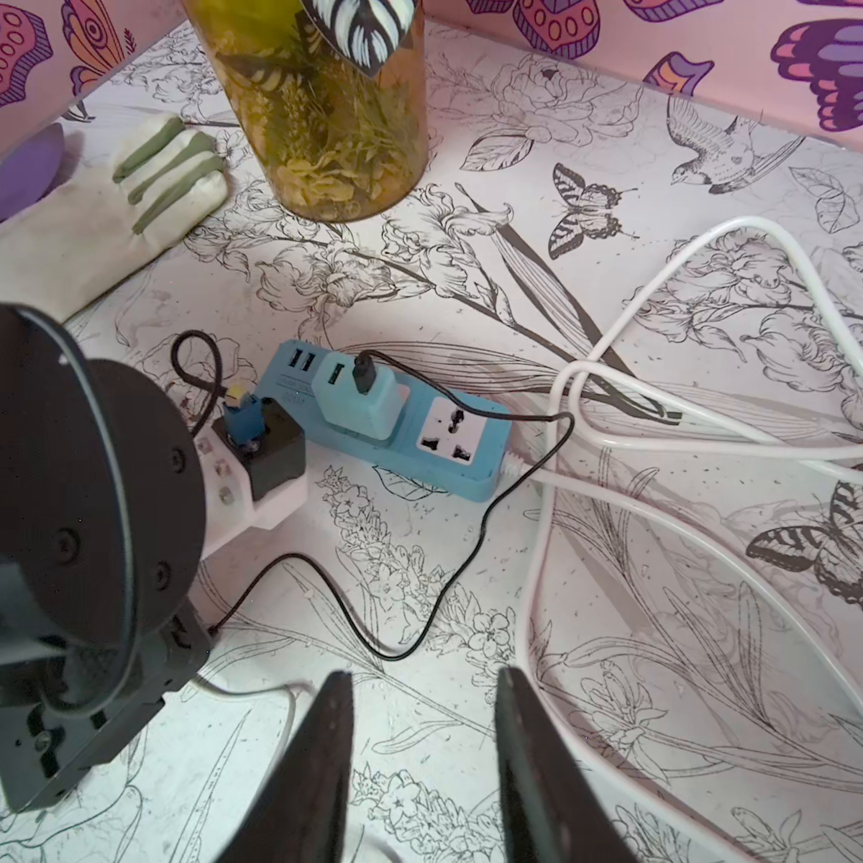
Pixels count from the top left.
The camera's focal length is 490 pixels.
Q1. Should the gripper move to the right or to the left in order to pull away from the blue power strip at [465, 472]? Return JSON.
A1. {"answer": "left"}

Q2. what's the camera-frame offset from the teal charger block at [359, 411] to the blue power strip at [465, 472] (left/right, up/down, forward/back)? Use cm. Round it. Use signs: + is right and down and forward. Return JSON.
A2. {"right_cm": 6, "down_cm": 3, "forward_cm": 2}

